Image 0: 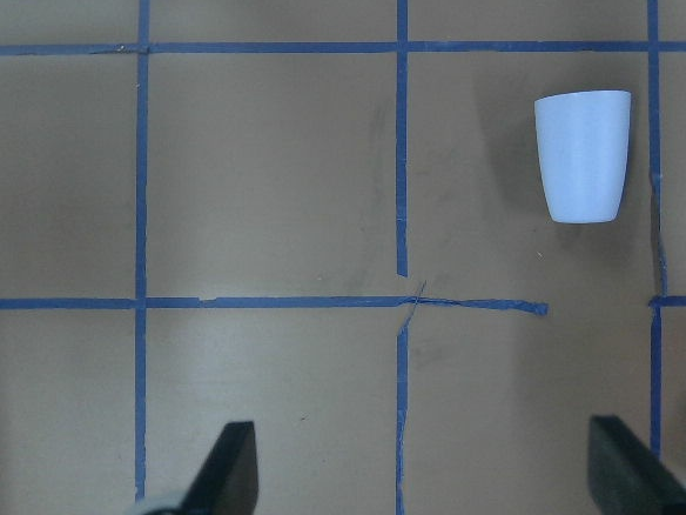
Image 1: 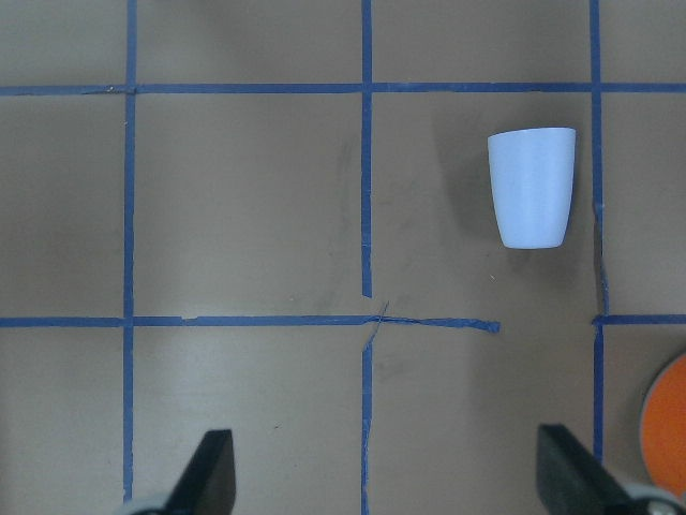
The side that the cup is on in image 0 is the right.
